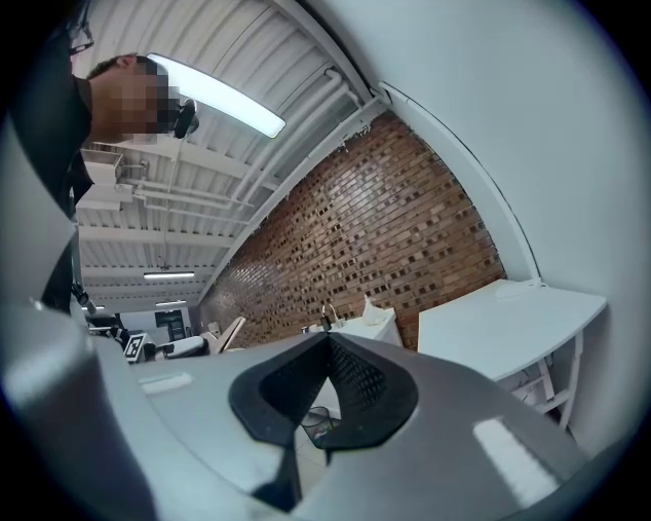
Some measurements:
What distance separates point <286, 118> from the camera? ~129 centimeters
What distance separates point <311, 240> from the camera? ~160 centimeters
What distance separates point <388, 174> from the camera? ~111 centimeters
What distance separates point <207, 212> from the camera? ~215 centimeters
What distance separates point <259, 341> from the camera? ~231 centimeters
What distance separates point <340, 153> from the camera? ~139 centimeters
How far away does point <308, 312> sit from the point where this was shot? ~163 centimeters
